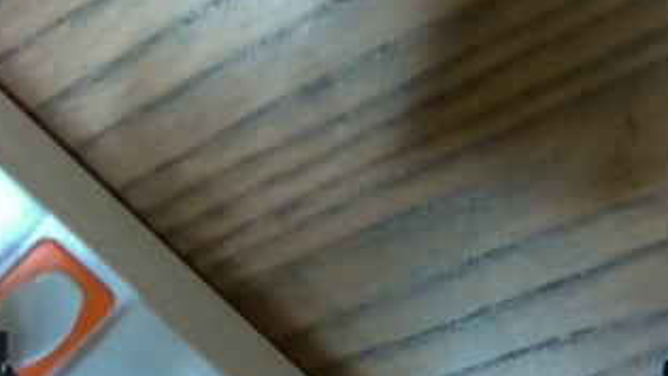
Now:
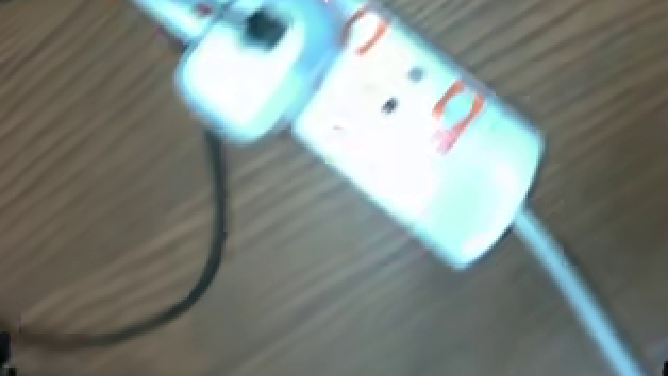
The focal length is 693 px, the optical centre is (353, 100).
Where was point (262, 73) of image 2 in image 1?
out of view
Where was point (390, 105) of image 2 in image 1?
out of view
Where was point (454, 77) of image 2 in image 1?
out of view
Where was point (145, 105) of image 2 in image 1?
out of view
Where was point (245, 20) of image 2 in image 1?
out of view
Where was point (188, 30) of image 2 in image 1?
out of view
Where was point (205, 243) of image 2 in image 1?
out of view
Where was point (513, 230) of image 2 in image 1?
out of view
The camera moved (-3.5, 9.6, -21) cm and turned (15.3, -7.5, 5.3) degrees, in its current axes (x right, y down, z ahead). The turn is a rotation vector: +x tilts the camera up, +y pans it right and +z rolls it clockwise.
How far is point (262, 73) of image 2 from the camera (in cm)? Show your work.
Match in image 1: out of view, so can't triangulate
Estimated depth: about 27.9 cm
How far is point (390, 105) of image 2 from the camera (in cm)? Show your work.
Match in image 1: out of view, so can't triangulate
Estimated depth: about 29.9 cm
